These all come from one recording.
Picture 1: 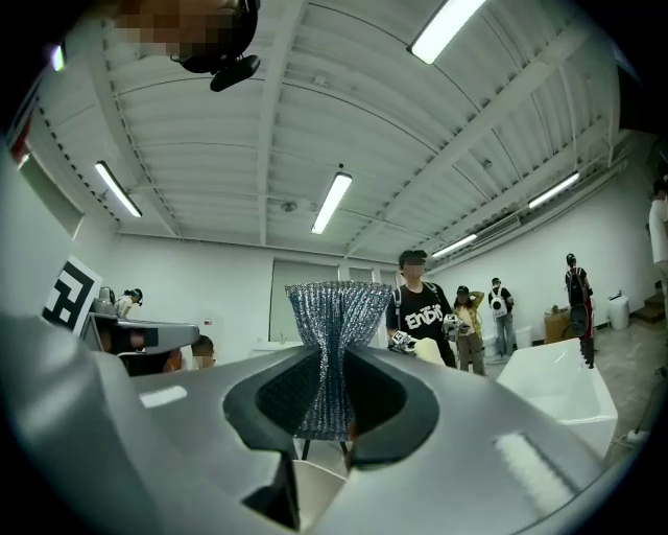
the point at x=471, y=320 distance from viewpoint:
1.7m
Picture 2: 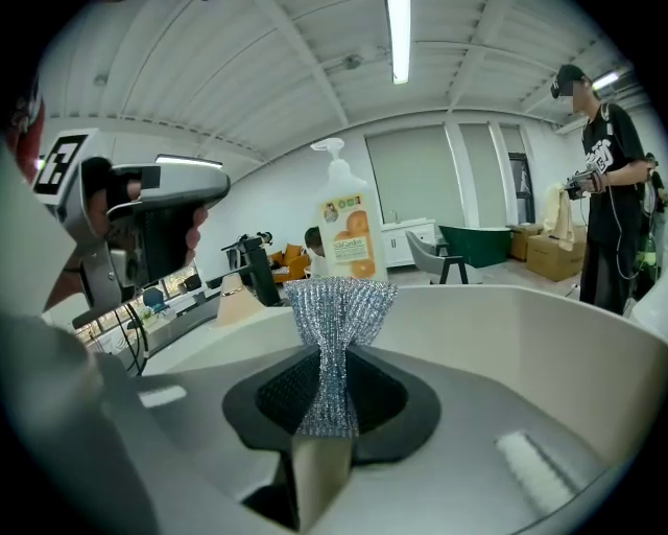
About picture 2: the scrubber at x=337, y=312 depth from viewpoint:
0.1m
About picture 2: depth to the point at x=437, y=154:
2.1m
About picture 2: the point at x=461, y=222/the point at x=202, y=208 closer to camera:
The point at x=202, y=208
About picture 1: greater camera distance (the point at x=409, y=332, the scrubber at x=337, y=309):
The point at x=409, y=332
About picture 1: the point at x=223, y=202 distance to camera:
2.0m
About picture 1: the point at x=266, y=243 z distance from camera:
3.0m
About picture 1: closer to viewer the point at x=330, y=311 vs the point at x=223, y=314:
The point at x=330, y=311
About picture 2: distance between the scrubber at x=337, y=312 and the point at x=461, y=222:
3.4m
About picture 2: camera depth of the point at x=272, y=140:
2.4m
